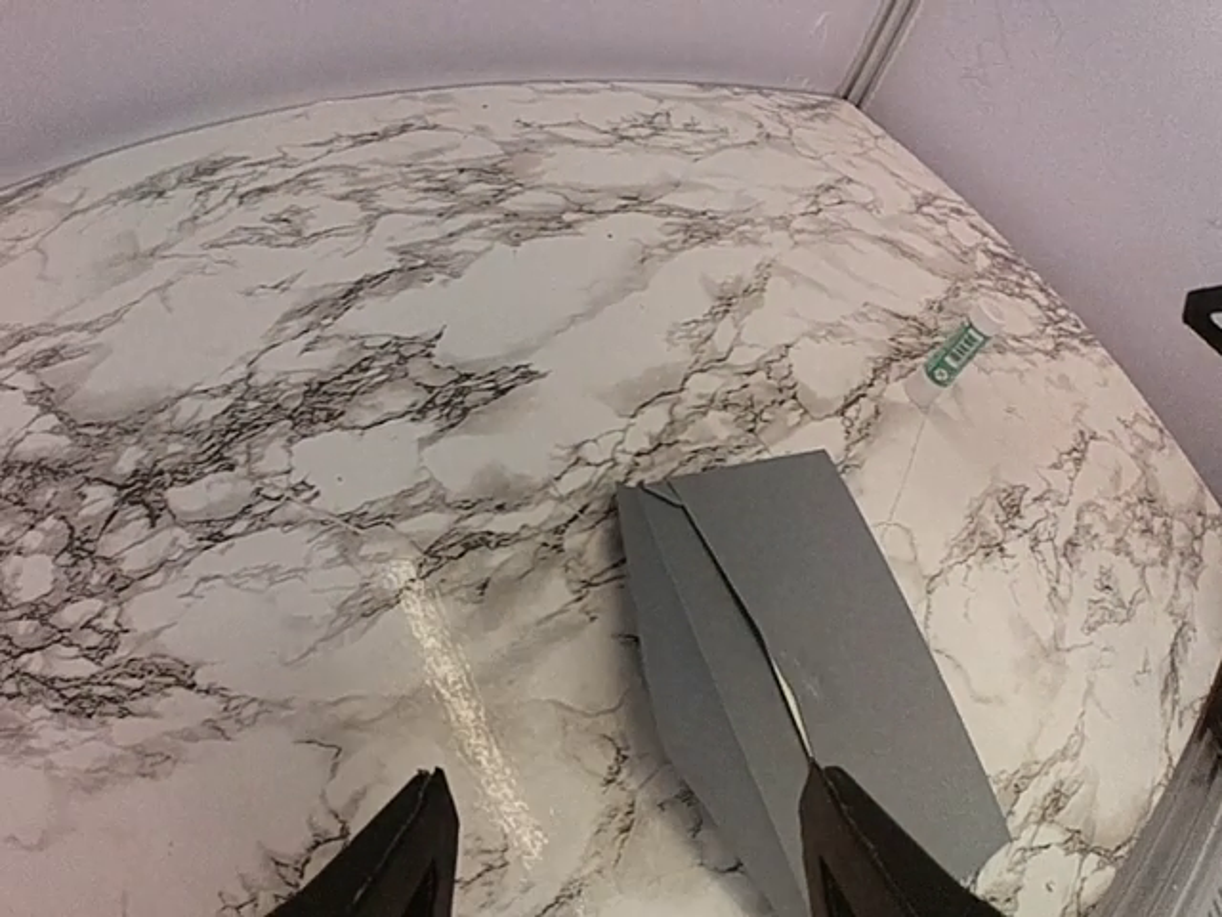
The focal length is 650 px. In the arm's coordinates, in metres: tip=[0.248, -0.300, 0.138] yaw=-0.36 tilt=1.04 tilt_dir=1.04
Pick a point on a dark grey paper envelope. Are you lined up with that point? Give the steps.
Dark grey paper envelope: at (757, 562)
Going straight down, the gripper lands at: (530, 830)
Offset right in the image ≈ 0.094 m
Offset up in the image ≈ 0.112 m
Image right, in the arm's axes = (cos(yaw), sin(yaw)) = (cos(-0.36), sin(-0.36)) = (0.936, -0.352)
Image up, in the arm's axes = (-sin(yaw), cos(yaw)) = (0.352, 0.936)
Move = offset right × image right + offset up × image up = 0.094 × (0.936, -0.352) + 0.112 × (0.352, 0.936) = (0.127, 0.072) m
Goal = tip + move = (0.248, -0.300) + (0.127, 0.072) = (0.375, -0.228) m
Distance to move = √(0.127² + 0.072²) = 0.146 m
Lined up (within 0.02 m)? 0.146 ≥ 0.02, so no
